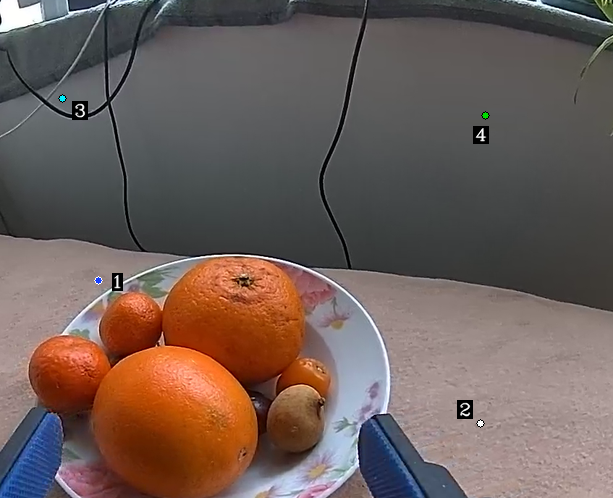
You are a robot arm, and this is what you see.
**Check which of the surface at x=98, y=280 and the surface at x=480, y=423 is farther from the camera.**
The surface at x=98, y=280

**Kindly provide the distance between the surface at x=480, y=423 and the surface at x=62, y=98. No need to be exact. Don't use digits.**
Four hundred ninety-eight millimetres

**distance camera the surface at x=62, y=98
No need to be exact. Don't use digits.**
Four hundred twenty-nine millimetres

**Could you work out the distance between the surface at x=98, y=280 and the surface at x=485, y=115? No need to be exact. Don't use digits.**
Three hundred sixty millimetres

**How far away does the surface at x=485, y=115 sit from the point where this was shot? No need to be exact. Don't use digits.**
Three hundred seventy-two millimetres

